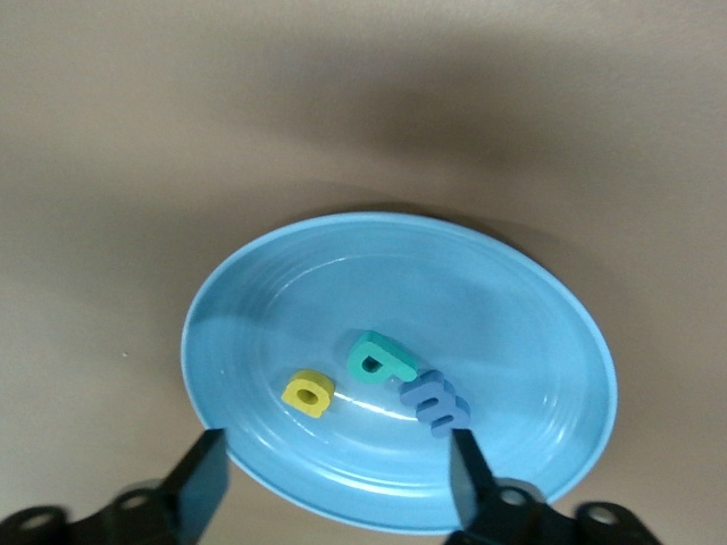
(1) How much distance separates the camera from point x=698, y=360? Tell me briefly.
Solution: That's 19.5 centimetres.
(2) Kindly provide the distance between point x=276, y=503 and point x=333, y=91. Tell me briefly.
Solution: My estimate is 27.5 centimetres.
(3) How far does the blue plate located at x=511, y=307 lie from the point of view of this shot? Tell me briefly.
Solution: I'd estimate 18.4 centimetres.
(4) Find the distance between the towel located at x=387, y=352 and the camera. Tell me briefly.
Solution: No towel in view, so I can't say.
